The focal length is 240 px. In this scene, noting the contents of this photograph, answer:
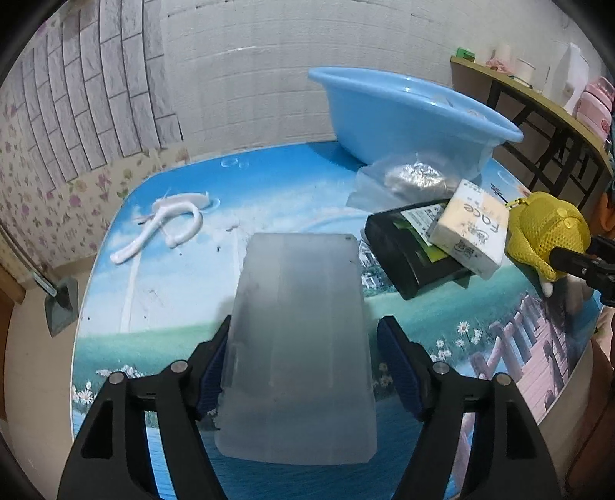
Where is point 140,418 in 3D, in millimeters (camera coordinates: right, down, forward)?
(-56, 53, 49)

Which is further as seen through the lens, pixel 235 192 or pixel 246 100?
pixel 246 100

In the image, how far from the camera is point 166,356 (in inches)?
4.30

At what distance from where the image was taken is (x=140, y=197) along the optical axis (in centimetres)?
21.3

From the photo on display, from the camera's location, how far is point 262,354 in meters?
0.086

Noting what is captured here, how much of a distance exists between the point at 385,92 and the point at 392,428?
0.668ft

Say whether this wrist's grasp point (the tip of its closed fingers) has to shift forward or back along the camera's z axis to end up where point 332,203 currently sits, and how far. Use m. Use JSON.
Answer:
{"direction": "forward", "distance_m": 0.063}

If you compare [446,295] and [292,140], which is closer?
[446,295]

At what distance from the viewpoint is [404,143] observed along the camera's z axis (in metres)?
0.169

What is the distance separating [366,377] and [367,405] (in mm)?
11

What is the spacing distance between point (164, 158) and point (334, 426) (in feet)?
2.579

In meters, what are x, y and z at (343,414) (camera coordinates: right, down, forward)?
(0.012, 0.057, 0.071)

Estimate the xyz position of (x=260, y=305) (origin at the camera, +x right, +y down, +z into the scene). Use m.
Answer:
(-0.021, 0.021, 0.100)

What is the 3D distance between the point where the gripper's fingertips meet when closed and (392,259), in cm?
6.1

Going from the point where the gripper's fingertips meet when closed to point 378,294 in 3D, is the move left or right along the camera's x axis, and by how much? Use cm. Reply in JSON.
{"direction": "right", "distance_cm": 4.2}

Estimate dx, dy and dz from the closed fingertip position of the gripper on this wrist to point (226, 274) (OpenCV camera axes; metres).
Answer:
(-0.054, -0.024, 0.017)

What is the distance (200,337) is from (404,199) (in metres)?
0.175

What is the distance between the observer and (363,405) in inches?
2.90

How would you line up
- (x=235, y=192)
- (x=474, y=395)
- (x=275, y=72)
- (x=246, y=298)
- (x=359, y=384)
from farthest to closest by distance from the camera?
1. (x=275, y=72)
2. (x=235, y=192)
3. (x=246, y=298)
4. (x=359, y=384)
5. (x=474, y=395)

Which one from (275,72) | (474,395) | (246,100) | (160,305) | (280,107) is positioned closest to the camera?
(474,395)

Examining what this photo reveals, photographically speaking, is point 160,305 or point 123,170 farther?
point 123,170

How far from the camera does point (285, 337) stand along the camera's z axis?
0.092 m

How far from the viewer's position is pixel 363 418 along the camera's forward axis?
0.070 m

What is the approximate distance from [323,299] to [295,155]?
201mm

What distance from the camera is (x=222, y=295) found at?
5.39 inches

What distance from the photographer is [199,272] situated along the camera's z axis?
0.485 ft

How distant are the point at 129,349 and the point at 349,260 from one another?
0.478 feet
